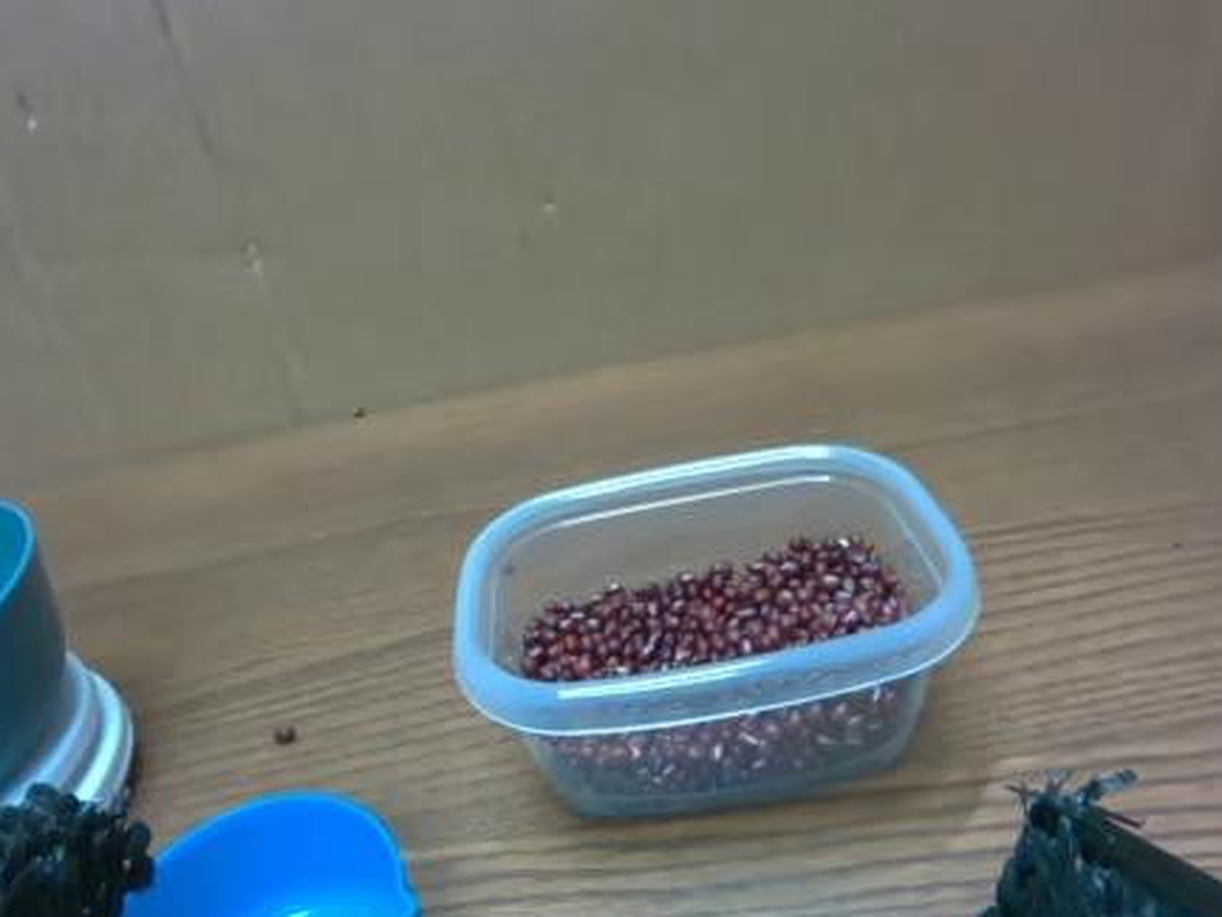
Tell me the width of the bowl @ (728, 734) in the real world. Report lengths in cm. Round it. 15 centimetres
Work out which of the bowl @ (728, 734) and the white scale @ (80, 762) is closer to the camera. The bowl
